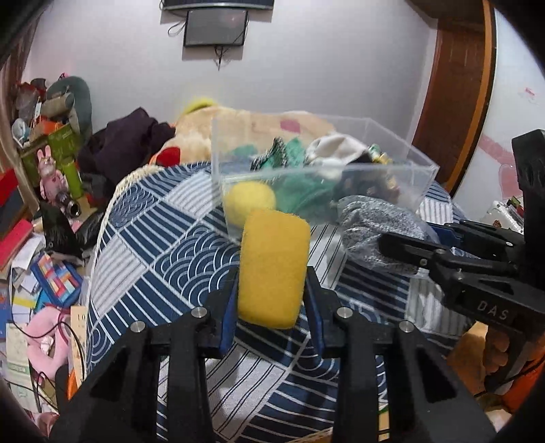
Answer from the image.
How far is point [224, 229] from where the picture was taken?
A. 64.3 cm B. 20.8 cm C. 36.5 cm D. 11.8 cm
B.
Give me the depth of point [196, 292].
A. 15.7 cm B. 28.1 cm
A.
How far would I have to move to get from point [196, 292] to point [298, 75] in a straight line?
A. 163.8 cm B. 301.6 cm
A.
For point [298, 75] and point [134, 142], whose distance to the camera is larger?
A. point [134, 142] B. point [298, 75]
B.
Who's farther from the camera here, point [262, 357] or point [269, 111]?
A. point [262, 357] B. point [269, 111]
B.
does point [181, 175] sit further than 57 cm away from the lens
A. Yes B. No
B.
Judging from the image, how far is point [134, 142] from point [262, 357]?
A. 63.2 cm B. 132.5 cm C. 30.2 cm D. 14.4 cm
A.
